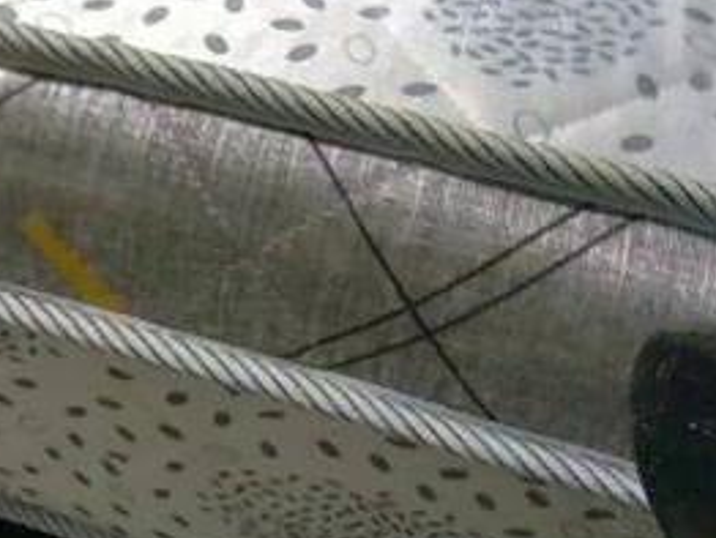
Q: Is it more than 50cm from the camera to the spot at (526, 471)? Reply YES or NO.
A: NO
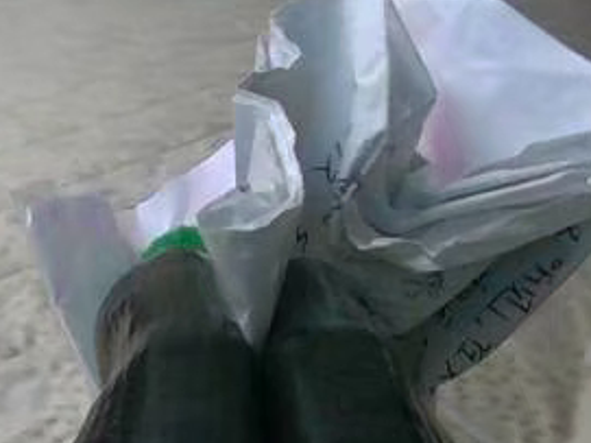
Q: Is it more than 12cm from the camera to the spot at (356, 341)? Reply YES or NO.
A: NO
